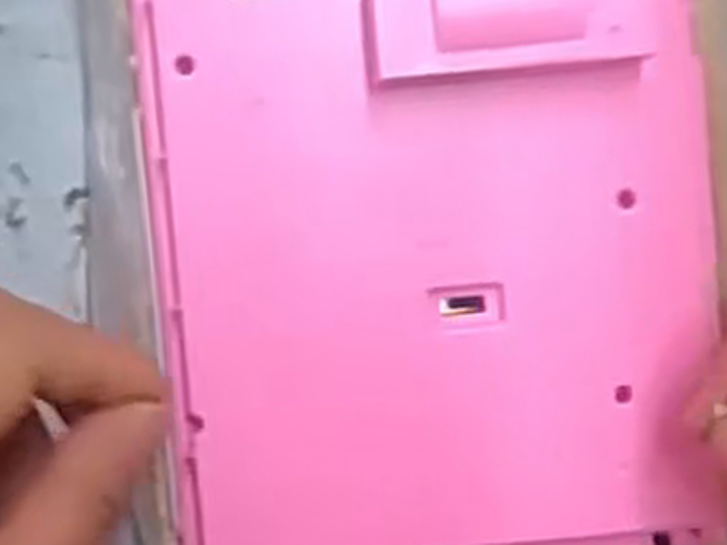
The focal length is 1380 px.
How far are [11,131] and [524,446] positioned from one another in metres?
0.16

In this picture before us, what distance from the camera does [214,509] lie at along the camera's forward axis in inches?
12.55

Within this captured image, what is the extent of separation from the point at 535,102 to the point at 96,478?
0.418 feet

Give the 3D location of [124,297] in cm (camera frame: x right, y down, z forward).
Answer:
(-5.7, 0.6, 32.6)

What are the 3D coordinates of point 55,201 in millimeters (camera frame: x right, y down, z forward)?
(-83, -19, 368)

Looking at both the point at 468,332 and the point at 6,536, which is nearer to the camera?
the point at 6,536

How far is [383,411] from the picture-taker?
1.049 feet

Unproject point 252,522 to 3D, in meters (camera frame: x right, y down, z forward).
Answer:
(-0.026, 0.059, 0.322)

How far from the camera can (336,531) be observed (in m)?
0.33

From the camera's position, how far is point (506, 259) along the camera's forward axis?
316mm

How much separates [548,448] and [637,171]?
0.07 metres

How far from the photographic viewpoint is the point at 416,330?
1.040ft

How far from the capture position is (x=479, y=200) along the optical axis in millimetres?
314

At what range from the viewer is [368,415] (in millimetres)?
320

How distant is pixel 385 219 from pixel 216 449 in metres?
0.07

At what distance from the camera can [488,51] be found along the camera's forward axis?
0.981 ft

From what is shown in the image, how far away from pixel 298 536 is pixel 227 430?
0.03 m

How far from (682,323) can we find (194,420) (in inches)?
4.49

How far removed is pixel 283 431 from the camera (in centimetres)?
31.8
